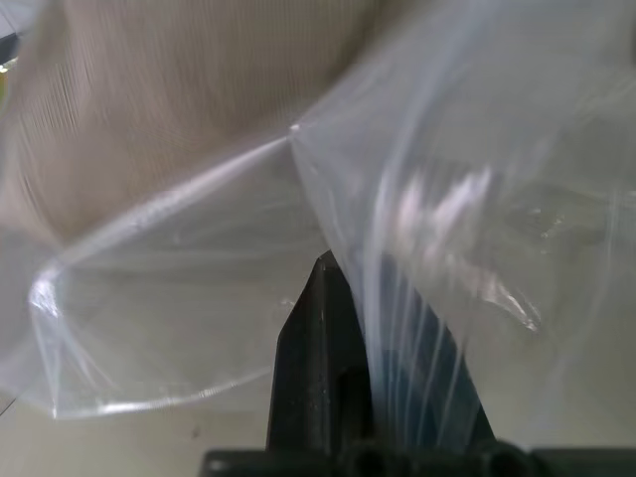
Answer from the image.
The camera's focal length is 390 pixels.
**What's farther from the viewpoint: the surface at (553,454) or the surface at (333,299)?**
surface at (333,299)

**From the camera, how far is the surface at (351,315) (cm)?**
6.8

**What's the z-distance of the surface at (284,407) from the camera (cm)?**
6.3

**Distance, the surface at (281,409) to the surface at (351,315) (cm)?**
1.9

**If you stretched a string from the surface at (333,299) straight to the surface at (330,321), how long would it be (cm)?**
0.6

